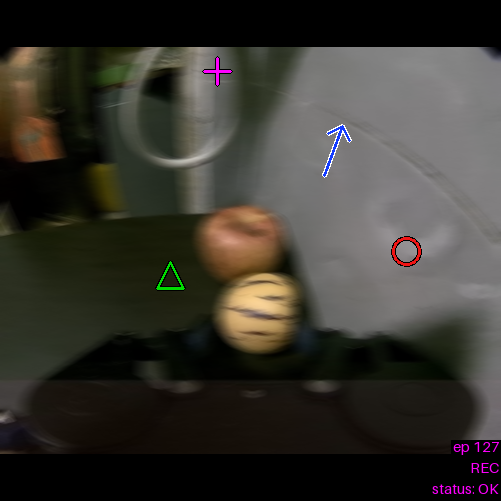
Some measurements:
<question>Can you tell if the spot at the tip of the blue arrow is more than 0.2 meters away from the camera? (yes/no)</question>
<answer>no</answer>
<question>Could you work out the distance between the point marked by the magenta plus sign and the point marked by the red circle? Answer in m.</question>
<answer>roughly 0.435 meters</answer>
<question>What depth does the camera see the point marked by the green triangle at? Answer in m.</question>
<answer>roughly 0.198 meters</answer>
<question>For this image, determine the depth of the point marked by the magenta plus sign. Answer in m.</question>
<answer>roughly 0.319 meters</answer>
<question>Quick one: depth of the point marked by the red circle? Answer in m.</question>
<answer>roughly 0.090 meters</answer>
